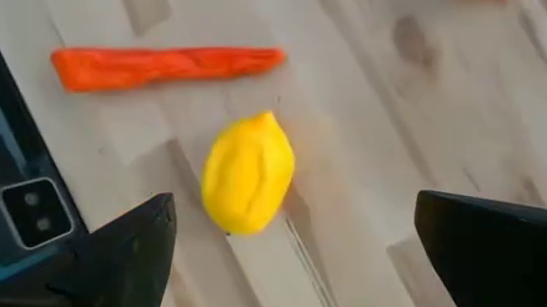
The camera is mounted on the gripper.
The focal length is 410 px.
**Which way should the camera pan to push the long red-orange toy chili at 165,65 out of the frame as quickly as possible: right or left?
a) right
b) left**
a) right

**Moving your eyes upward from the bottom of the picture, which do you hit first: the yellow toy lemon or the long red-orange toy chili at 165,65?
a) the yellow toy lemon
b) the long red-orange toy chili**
a) the yellow toy lemon

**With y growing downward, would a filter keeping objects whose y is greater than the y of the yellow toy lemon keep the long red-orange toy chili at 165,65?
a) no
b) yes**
a) no

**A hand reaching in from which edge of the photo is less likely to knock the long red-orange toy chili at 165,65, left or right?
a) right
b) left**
a) right

